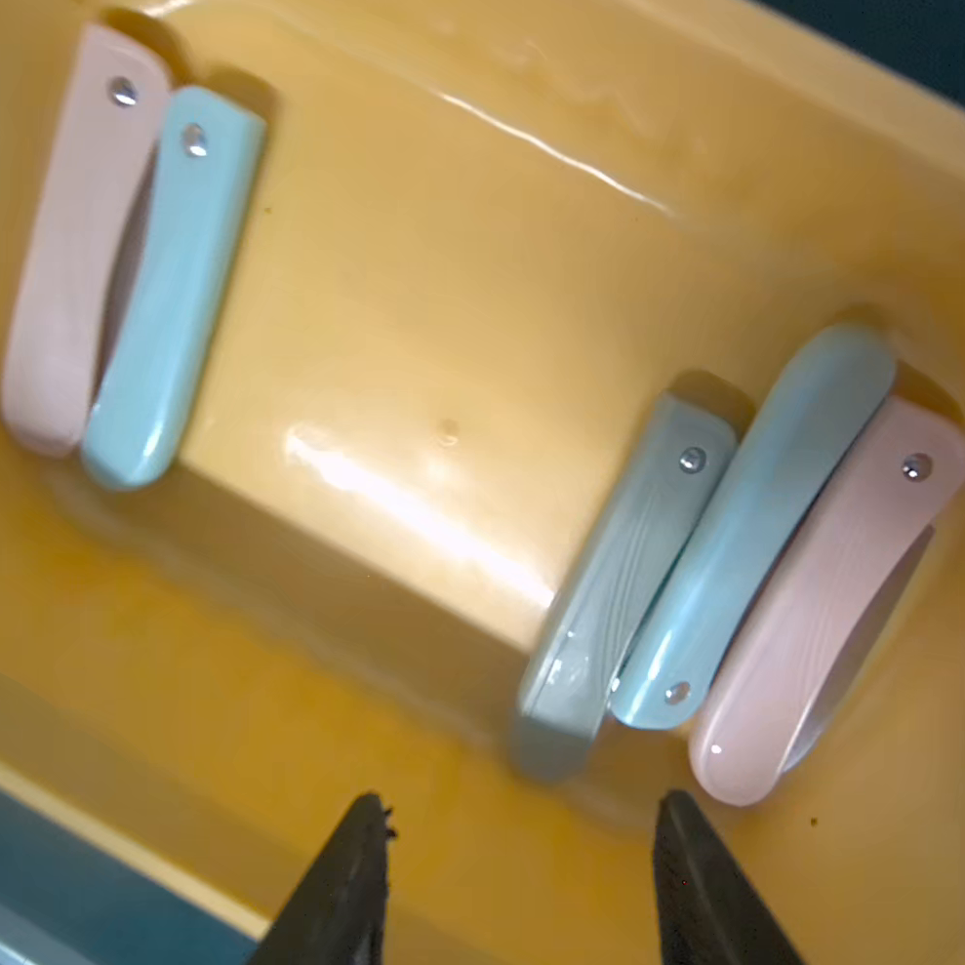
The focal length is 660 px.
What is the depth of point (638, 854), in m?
0.169
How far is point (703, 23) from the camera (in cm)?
7.8
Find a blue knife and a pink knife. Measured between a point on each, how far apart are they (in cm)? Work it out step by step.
Blue knife: pixel (166, 292), depth ~ 15.9 cm
Pink knife: pixel (82, 243), depth ~ 15.8 cm
Offset across the image ~ 2.3 cm
Depth offset = 15.9 - 15.8 = 0.1 cm
Distance = sqrt(offset across the image**2 + depth offset**2) = sqrt(2.3**2 + 0.1**2) = 2.3 cm
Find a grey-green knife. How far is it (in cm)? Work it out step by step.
Position in the image: (619, 586)
Opposite edges: (524, 774), (703, 404)
Span in pixels = sqrt((703 - 524)**2 + (774 - 404)**2) = 411 px
True span ~ 10.0 cm
Depth = focal length * true span / span in pixels = 660 * 10.0 / 411 = 16.1 cm
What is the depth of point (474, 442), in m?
0.164
